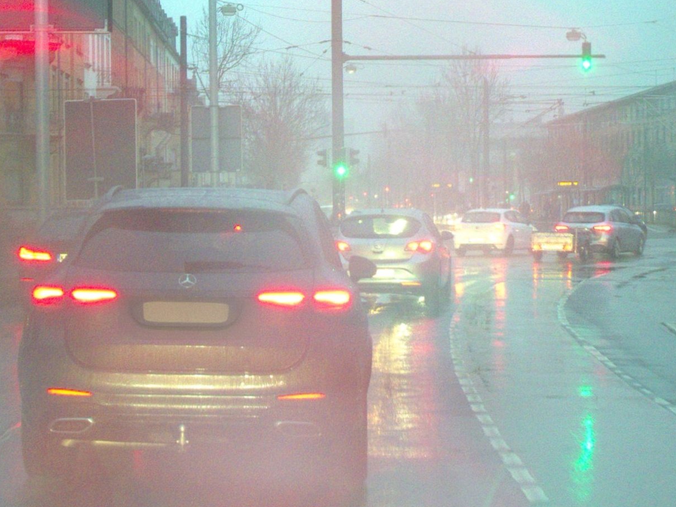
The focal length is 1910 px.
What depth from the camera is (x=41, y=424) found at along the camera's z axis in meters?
9.20

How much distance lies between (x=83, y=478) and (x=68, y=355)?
1.98 ft

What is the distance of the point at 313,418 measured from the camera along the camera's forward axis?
9.25 meters

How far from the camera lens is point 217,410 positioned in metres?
9.26

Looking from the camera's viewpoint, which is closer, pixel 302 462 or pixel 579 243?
pixel 302 462

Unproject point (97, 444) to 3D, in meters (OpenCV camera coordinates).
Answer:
(-1.17, 0.92, 9.26)

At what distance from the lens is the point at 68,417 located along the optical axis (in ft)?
30.3

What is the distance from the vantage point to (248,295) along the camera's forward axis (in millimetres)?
9295

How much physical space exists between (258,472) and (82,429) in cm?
88

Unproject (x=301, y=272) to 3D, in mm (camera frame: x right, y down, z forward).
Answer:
(-180, 92, 9307)

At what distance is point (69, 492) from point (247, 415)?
0.94m

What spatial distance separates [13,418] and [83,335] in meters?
0.52

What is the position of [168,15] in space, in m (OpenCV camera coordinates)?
(-0.83, -1.15, 9.26)

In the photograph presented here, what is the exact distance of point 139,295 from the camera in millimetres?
9294

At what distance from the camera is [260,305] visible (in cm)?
931

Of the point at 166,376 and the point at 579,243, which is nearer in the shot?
the point at 166,376

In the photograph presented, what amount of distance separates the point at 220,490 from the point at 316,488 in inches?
18.7

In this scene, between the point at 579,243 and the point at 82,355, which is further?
the point at 579,243

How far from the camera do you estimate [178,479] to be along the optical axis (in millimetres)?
9202

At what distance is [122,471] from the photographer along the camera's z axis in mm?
9264

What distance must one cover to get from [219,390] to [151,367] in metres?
0.35
